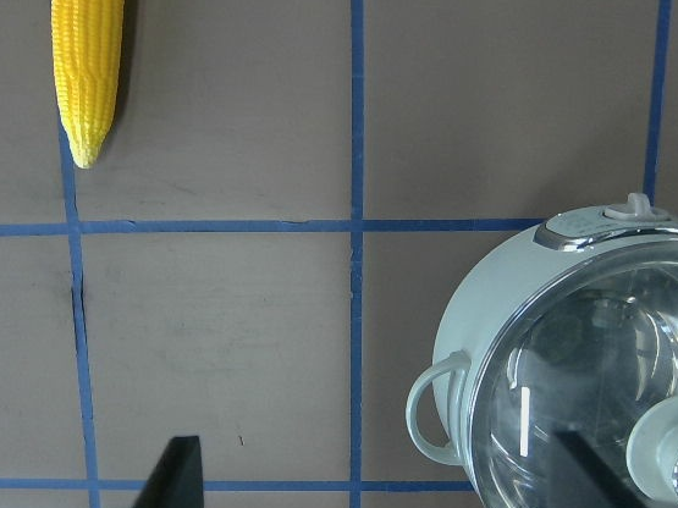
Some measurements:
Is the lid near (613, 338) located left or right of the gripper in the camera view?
right

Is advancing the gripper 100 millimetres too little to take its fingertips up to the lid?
Yep.

